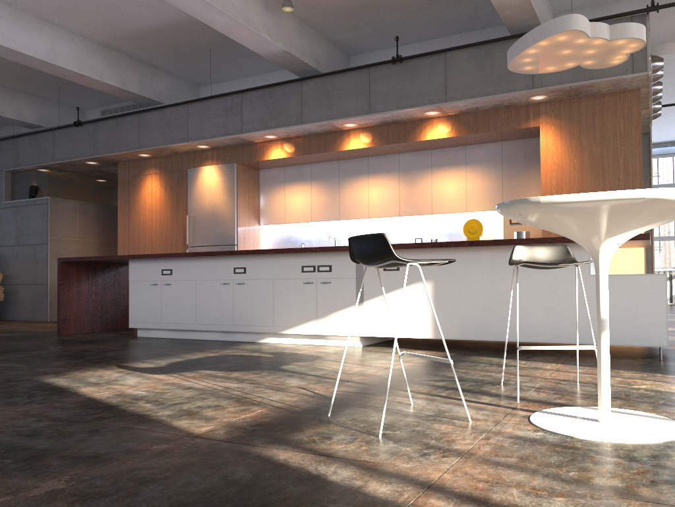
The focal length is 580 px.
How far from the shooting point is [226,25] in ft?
21.2

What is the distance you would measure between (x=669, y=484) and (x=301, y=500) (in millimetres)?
1103

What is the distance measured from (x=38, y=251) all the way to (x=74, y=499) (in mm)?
9777

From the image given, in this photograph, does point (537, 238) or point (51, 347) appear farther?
point (51, 347)

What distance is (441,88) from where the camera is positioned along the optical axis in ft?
22.7

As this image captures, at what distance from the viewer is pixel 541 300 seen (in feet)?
15.7

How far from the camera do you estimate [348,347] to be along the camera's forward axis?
5.54 meters

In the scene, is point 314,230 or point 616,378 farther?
point 314,230

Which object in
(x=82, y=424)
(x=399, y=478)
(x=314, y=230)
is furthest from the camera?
(x=314, y=230)

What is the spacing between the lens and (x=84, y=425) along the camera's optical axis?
2.58m

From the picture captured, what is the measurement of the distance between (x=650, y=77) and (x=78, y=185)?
953 cm

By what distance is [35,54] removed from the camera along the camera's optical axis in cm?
730

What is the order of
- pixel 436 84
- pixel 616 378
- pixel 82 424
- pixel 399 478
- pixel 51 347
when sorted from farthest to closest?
pixel 436 84, pixel 51 347, pixel 616 378, pixel 82 424, pixel 399 478

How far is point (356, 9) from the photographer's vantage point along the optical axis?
718 centimetres

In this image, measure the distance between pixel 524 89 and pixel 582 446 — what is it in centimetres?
515

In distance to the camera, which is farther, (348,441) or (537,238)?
(537,238)

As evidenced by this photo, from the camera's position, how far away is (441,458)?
2045mm

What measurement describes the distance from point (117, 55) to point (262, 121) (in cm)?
241

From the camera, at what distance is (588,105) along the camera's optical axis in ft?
21.8

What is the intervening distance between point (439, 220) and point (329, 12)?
10.1 feet

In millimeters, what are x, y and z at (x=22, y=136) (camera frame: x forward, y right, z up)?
(10284, -5986, 2286)

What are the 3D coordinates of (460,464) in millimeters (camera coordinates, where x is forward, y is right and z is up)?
(1976, 333, -670)

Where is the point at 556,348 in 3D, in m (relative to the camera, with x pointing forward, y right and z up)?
(3.06, 1.02, -0.43)
